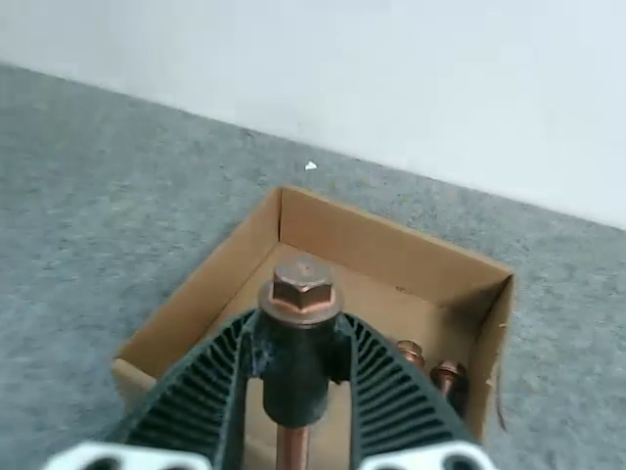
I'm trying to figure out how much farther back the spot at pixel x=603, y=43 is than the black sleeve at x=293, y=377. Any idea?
17.6 centimetres

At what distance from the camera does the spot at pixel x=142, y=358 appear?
21.0 centimetres

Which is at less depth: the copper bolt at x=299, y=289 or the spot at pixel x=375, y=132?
The copper bolt at x=299, y=289

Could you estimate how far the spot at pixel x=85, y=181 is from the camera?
35.7 centimetres

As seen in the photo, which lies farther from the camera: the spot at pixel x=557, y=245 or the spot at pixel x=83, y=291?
The spot at pixel x=557, y=245

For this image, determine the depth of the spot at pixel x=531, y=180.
36.7 centimetres

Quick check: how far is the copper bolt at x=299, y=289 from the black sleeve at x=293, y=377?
2.5 centimetres

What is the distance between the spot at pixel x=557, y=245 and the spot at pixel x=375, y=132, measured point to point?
17.3 centimetres

